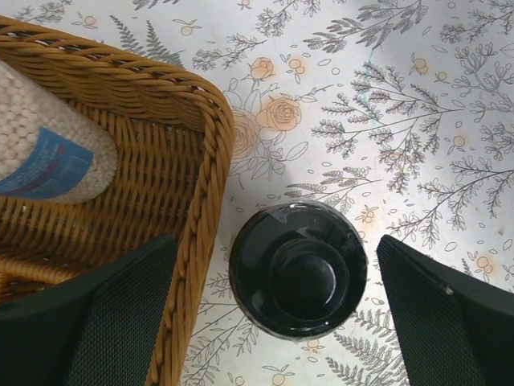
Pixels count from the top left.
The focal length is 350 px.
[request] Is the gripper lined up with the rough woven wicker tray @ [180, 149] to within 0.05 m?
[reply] No.
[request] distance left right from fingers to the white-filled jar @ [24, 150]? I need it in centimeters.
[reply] Left: 10.8 cm.
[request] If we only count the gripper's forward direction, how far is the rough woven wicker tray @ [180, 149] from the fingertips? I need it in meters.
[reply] 0.098 m.
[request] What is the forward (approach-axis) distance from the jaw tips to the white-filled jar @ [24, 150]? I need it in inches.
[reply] 1.1 in.
